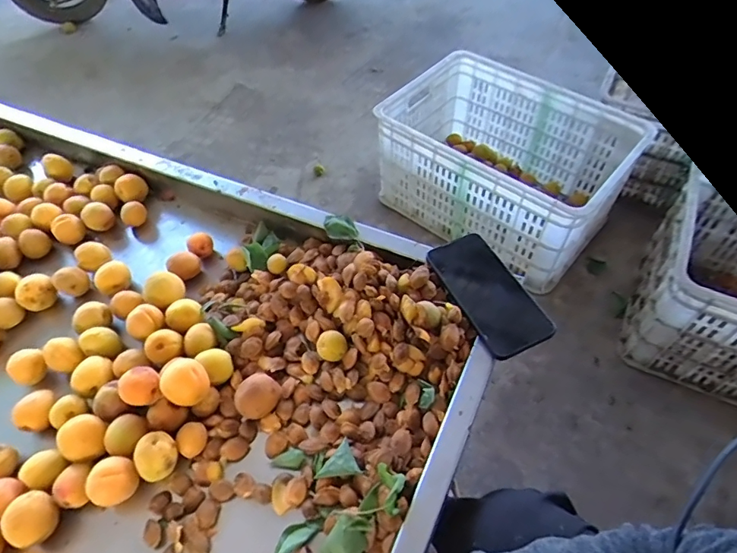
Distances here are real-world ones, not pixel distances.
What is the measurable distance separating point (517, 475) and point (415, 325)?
1.905 ft

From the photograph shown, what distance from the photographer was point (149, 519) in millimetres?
478

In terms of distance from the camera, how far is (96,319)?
0.593 m

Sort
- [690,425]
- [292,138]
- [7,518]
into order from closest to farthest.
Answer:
[7,518]
[690,425]
[292,138]

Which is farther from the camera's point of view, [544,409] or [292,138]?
[292,138]

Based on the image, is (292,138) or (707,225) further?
(292,138)

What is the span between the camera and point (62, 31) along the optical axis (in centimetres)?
203.1

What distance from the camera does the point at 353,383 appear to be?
540 mm

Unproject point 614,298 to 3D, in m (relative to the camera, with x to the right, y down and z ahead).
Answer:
(0.571, 0.050, 1.112)

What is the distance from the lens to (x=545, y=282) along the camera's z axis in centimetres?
111.3

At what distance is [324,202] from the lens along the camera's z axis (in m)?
1.297

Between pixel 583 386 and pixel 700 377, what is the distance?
217mm

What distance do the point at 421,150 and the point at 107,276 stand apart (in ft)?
2.315

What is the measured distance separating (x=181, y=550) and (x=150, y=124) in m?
1.449

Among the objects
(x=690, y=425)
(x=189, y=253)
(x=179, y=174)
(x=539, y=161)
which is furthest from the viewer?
(x=539, y=161)

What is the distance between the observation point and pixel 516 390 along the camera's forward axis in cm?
99.9

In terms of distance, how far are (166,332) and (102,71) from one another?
66.72 inches

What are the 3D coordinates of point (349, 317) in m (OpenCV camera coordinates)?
(-0.023, 0.049, 0.566)

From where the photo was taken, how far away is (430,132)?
1347mm

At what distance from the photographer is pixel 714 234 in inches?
44.81

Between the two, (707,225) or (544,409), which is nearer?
(544,409)

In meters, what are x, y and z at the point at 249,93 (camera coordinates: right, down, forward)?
(-0.408, -0.627, 1.641)

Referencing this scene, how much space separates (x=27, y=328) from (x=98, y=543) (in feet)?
1.043
